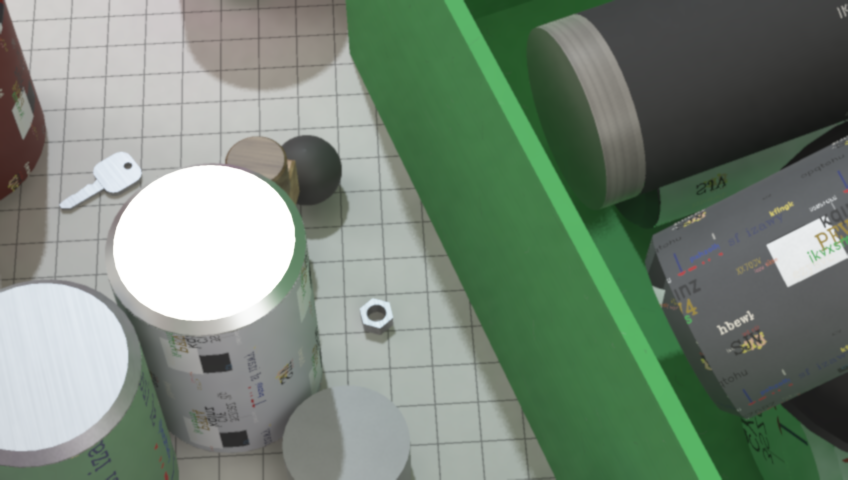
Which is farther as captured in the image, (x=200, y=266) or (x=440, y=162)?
(x=440, y=162)

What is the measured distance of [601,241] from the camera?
74.8cm

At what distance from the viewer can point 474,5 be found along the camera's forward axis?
2.638 feet

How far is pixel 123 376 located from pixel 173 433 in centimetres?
10.7

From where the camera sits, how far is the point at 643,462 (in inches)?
22.10

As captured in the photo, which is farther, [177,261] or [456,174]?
[456,174]

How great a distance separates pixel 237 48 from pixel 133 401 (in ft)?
0.847

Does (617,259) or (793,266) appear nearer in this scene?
(793,266)

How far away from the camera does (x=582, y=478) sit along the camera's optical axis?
2.131 feet

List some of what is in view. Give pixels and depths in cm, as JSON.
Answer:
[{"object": "can", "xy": [219, 302], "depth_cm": 61.1}, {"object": "ball", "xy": [314, 168], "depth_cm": 73.9}]

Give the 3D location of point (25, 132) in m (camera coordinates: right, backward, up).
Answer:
(-0.174, -0.748, 0.047)

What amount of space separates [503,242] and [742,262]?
0.409 ft

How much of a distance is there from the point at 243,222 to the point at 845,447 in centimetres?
22.8

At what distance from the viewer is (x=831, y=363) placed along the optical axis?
547 millimetres

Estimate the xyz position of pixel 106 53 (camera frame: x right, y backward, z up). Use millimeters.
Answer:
(-150, -808, 88)

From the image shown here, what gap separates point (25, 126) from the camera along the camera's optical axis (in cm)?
74.6

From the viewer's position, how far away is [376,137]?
2.565ft

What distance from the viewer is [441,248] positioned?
751 millimetres
